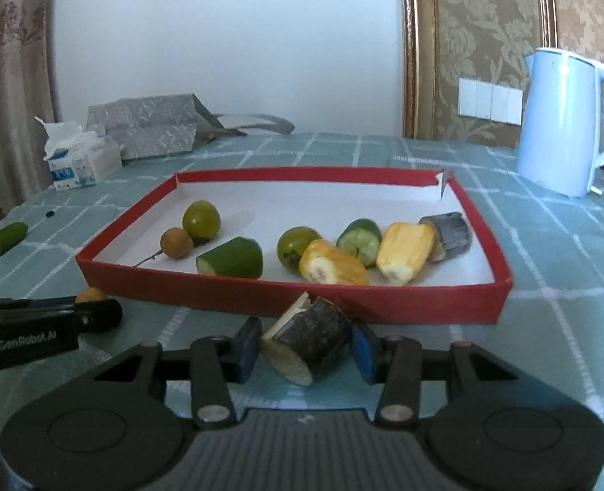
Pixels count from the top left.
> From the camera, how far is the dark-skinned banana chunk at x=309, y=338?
roughly 0.121 meters
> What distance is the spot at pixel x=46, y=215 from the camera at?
roughly 0.369 meters
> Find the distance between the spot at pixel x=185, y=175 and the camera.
roughly 0.353 meters
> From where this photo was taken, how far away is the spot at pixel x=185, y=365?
roughly 0.085 meters
